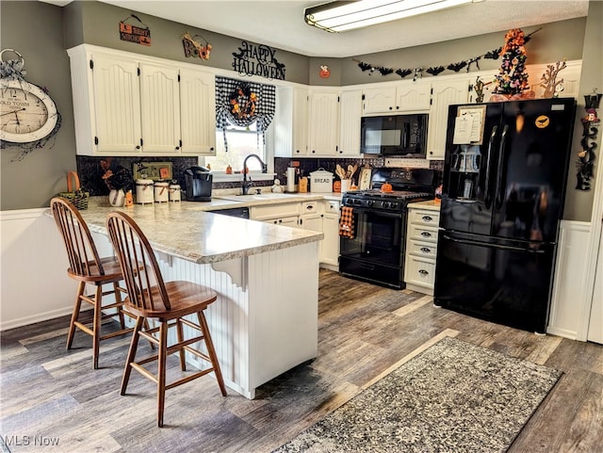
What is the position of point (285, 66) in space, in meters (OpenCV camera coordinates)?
(-0.17, -1.79, 4.71)

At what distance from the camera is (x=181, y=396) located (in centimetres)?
237

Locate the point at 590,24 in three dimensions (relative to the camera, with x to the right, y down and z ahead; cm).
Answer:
(205, -143, 299)

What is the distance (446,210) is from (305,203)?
153cm

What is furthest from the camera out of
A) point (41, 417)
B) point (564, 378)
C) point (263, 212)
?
point (263, 212)

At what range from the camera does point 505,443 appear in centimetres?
202

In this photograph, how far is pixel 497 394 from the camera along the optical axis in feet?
8.02

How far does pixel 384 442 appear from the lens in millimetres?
2014

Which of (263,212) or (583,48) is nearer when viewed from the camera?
(583,48)

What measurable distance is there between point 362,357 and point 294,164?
2867 mm

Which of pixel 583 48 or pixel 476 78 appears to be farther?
pixel 476 78

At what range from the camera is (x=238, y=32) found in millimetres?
3977

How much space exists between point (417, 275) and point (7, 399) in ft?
11.0

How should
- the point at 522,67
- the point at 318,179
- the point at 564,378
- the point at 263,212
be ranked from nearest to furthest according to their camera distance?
the point at 564,378 < the point at 522,67 < the point at 263,212 < the point at 318,179

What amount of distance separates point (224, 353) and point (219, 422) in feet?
1.28

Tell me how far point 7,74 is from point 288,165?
2.91 metres

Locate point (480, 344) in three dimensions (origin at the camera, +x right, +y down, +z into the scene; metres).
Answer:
(1.32, 0.87, 3.12)

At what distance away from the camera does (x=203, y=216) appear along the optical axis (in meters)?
3.09

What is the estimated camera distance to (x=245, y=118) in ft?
14.9

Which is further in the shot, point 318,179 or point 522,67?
point 318,179

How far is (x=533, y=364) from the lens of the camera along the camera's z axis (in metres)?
2.82

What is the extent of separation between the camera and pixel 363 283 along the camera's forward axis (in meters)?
4.52

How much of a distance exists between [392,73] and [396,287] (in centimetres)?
230
